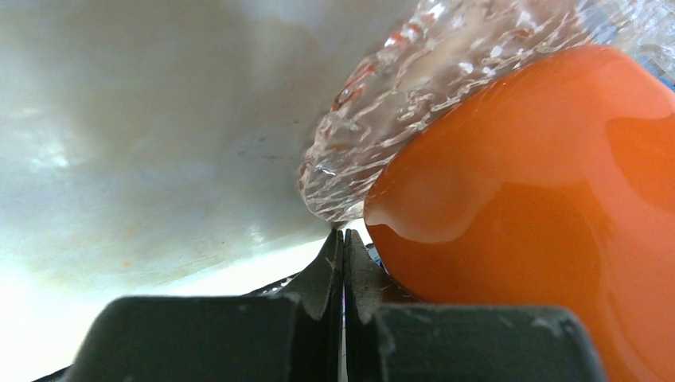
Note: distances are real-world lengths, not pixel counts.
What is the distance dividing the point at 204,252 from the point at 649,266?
102mm

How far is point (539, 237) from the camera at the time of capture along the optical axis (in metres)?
0.07

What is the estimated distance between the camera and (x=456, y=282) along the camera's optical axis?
0.08m

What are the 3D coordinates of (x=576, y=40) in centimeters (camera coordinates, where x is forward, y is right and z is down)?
(8.6, 5.9, -3.8)

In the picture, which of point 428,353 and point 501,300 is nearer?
point 428,353

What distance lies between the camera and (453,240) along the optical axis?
81mm

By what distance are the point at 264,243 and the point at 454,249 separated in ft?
0.20

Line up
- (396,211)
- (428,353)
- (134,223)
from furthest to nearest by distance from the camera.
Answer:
(396,211), (134,223), (428,353)

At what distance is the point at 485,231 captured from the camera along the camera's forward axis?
76mm

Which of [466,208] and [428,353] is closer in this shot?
[428,353]

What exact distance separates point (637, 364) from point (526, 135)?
0.05 metres

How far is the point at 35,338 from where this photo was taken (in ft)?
0.31

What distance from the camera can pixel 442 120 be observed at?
85 millimetres

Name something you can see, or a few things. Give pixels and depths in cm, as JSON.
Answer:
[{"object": "mug", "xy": [541, 207], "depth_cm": 7.2}]

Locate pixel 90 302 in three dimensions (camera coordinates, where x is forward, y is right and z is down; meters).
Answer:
(0.090, -0.067, 0.030)

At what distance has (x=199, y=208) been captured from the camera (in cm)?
7.5

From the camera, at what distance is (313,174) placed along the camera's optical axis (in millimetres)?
86

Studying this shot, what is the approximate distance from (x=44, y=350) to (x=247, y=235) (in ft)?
0.24
